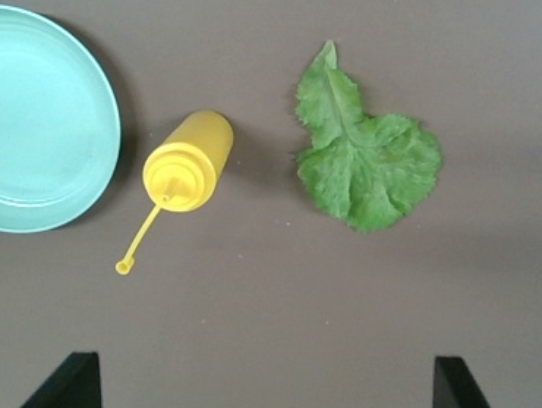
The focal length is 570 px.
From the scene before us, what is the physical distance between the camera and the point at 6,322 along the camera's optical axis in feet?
1.949

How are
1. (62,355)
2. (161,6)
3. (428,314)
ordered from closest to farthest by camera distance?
(161,6)
(428,314)
(62,355)

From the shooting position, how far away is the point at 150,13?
18.78 inches

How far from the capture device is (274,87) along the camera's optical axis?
1.605ft

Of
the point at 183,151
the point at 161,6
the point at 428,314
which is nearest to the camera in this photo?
the point at 183,151

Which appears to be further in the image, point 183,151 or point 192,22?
point 192,22

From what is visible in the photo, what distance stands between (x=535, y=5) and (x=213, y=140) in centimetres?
28.9

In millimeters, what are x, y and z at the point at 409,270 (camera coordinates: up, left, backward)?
(-63, -132, -537)

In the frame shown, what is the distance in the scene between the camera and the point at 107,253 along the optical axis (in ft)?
1.830

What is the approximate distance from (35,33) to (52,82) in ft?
0.143

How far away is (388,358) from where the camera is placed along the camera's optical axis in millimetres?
572

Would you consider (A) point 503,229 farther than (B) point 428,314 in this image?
No

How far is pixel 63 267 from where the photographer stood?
0.568 m

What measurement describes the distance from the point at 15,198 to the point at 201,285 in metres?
0.188

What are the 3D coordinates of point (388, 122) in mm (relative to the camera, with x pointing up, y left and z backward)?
(68, -98, -462)

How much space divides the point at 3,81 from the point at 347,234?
334 millimetres

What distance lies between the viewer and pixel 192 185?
1.205 feet

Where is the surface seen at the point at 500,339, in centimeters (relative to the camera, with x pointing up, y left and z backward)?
(-13.4, -22.7, -55.4)

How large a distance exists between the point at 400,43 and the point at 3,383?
0.525 metres

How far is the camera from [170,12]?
47.5 centimetres

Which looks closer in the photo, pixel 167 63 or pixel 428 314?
pixel 167 63

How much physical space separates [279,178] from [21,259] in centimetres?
26.5

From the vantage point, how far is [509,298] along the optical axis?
53.9 centimetres
